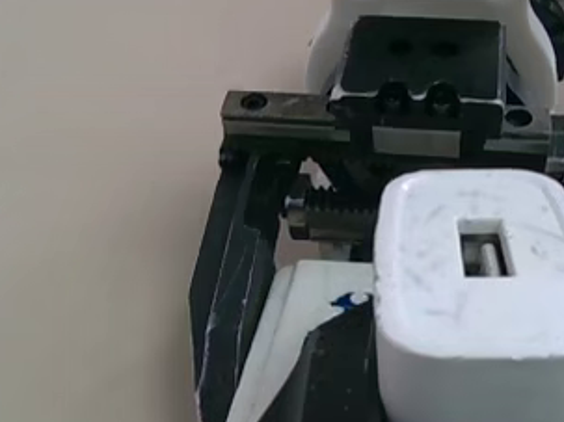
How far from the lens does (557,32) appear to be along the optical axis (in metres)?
0.22

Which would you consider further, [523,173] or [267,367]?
[267,367]

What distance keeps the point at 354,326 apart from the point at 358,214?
0.09 m

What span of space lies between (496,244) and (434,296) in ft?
0.05

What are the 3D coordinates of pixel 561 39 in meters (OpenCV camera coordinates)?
(0.087, -0.054, 0.225)

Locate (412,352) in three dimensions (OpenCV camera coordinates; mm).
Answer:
(11, 12, 62)

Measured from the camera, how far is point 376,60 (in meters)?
0.17

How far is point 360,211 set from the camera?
0.17 metres

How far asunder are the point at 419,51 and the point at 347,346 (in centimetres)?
10.2

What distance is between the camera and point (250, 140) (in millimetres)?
176

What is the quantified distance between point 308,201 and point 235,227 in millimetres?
22

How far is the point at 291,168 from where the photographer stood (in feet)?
0.58

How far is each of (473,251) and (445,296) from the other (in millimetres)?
12

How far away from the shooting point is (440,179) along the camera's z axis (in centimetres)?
8.6

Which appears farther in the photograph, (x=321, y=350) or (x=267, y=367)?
(x=267, y=367)

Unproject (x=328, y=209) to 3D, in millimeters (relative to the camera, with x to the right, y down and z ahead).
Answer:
(11, 0, 176)

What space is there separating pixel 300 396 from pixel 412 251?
0.060 feet

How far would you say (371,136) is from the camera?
0.16 meters

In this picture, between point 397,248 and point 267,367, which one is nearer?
point 397,248

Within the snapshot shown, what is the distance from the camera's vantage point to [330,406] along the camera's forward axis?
0.07 meters

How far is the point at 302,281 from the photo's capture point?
5.48 inches
